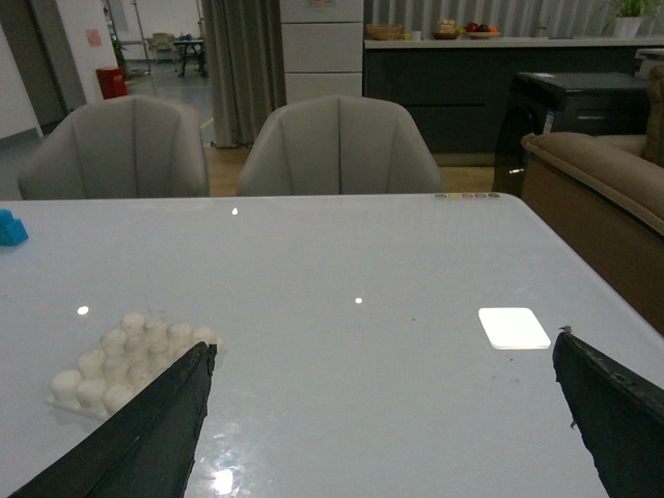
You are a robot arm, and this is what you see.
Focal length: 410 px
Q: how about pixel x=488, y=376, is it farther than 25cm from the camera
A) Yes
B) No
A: A)
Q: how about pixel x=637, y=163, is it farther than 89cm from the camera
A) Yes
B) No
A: A)
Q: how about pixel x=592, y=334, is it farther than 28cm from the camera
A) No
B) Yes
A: B)
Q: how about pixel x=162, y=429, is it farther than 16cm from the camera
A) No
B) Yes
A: A)
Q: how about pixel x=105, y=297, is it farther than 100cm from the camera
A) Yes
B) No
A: B)
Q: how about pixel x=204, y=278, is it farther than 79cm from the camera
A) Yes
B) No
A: B)
